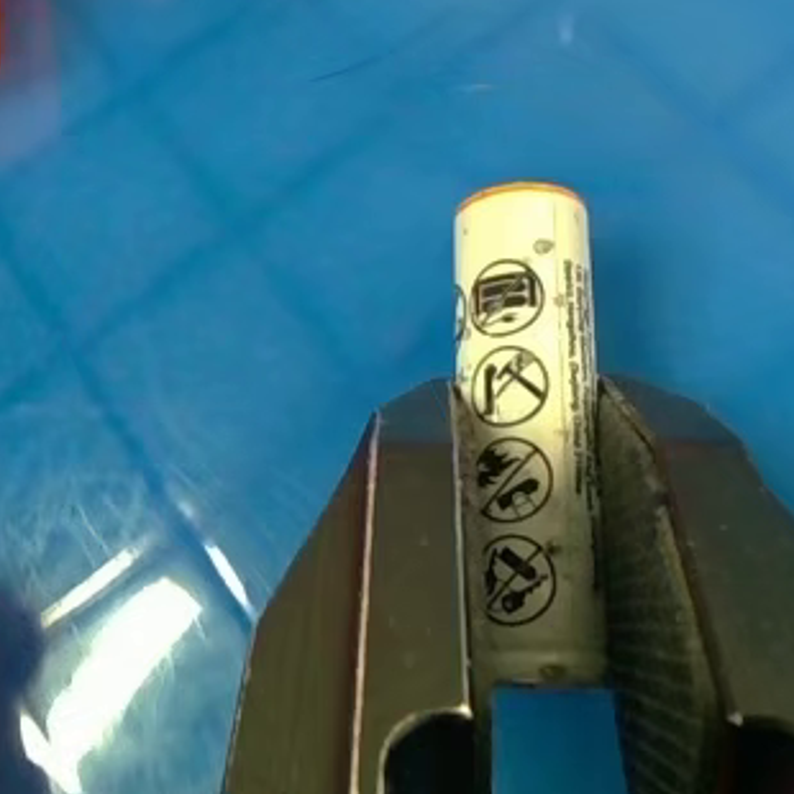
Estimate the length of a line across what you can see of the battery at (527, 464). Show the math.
True size ≈ 4.8 cm
Edge pixels: (520, 185), (534, 685)
Size in the image = √((534 − 520)² + (685 − 185)²) = 500 px
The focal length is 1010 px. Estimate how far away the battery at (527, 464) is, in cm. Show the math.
Distance from the camera = focal length × true size / size in the image = 1010 × 4.8 / 500 = 9.7 cm
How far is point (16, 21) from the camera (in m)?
0.145
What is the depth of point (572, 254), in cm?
9.9
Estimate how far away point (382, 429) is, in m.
0.087
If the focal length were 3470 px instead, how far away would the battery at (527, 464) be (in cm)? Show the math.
Distance from the camera = focal length × true size / size in the image = 3470 × 4.8 / 500 = 33.3 cm
